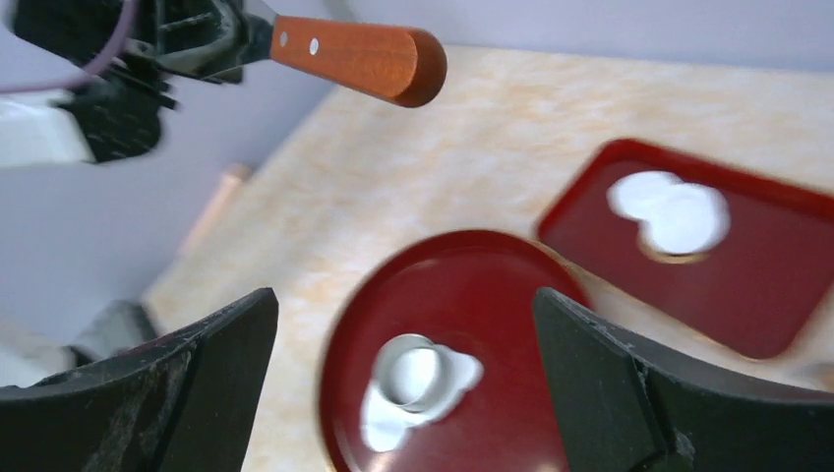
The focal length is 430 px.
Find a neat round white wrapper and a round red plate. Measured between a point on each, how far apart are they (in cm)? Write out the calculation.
Neat round white wrapper: at (635, 192), depth ≈ 45.2 cm
Round red plate: at (449, 292), depth ≈ 48.5 cm
Gap across the image ≈ 22.5 cm
Depth gap = 48.5 - 45.2 = 3.3 cm
Straight-line distance = √(gap across the image² + depth gap²) = √(22.5² + 3.3²) = 22.7 cm
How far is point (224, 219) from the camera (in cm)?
79.9
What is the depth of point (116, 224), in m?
0.761
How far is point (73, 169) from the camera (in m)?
0.691
